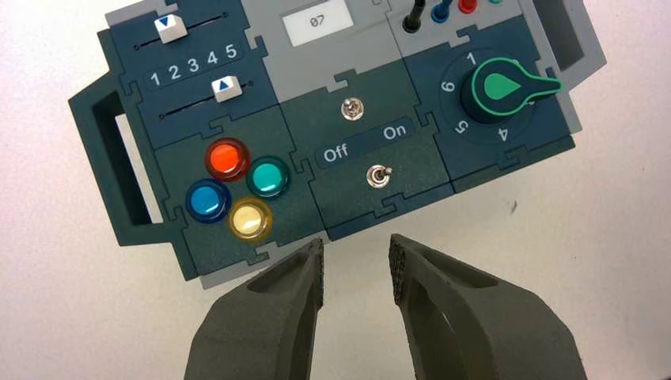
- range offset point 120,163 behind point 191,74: 4.1 cm
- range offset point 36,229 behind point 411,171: 8.4 cm
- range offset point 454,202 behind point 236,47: 10.1 cm
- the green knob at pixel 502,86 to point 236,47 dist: 18.9 cm
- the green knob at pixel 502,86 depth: 23.8 cm
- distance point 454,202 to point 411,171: 11.5 cm
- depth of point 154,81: 24.1 cm
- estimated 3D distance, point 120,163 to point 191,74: 10.6 cm
